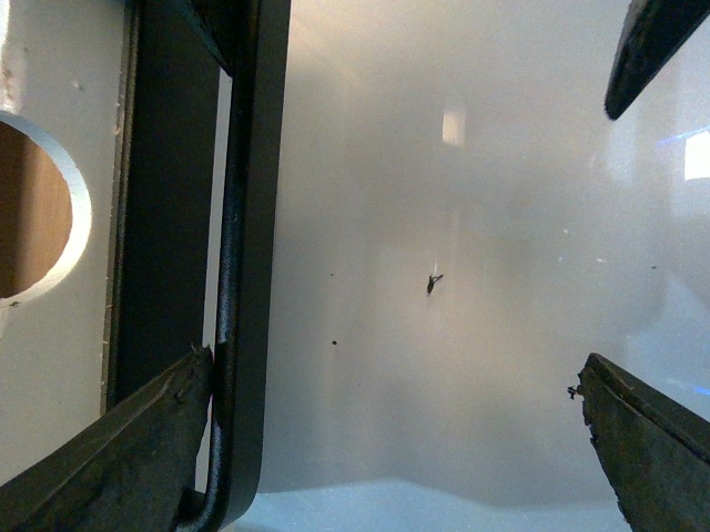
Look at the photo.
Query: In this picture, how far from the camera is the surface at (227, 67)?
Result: 0.095 m
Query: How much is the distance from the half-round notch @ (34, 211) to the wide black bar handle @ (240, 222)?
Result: 0.167 m
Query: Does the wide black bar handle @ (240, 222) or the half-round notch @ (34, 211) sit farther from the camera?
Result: the half-round notch
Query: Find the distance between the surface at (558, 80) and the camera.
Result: 0.226 m
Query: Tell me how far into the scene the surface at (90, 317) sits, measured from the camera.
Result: 0.104 m
